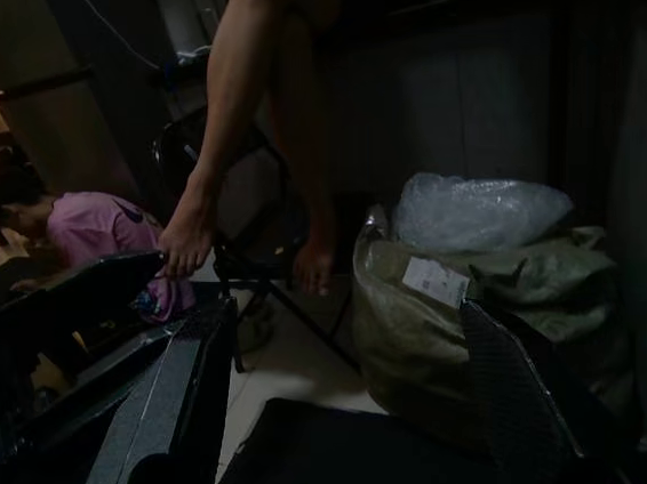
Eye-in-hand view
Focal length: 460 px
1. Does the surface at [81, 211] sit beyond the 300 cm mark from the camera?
Nope.
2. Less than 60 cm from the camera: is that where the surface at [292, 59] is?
Nope.
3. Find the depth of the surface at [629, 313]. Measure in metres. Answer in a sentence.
Relative to the camera, the surface at [629, 313] sits at a depth of 0.920 m.
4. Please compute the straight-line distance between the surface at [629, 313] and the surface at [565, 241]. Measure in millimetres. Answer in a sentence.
The distance of the surface at [629, 313] from the surface at [565, 241] is about 179 mm.
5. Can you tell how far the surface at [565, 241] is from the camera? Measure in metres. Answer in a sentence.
The surface at [565, 241] has a depth from the camera of 0.983 m.
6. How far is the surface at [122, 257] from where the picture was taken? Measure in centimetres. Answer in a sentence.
The surface at [122, 257] has a depth from the camera of 21.5 cm.
